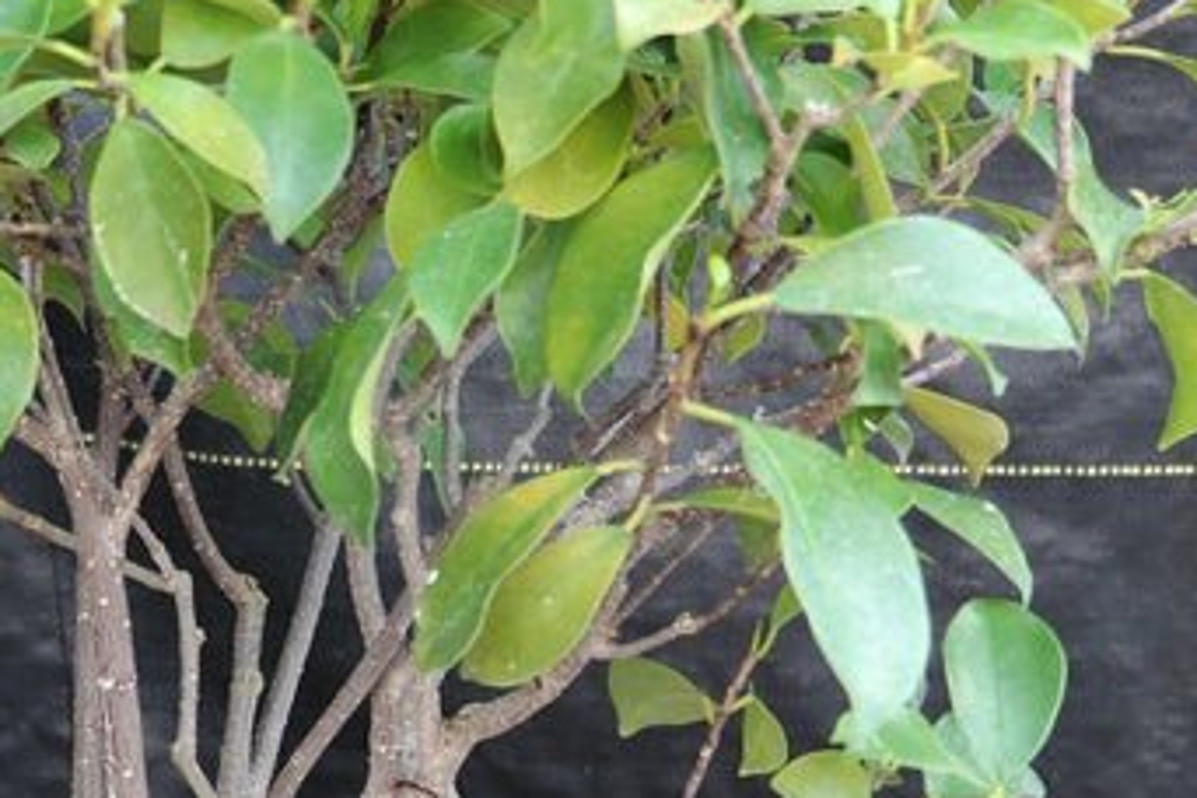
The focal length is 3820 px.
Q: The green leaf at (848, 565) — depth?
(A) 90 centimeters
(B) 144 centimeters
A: (A) 90 centimeters
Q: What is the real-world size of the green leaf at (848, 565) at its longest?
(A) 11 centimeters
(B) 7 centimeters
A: (B) 7 centimeters
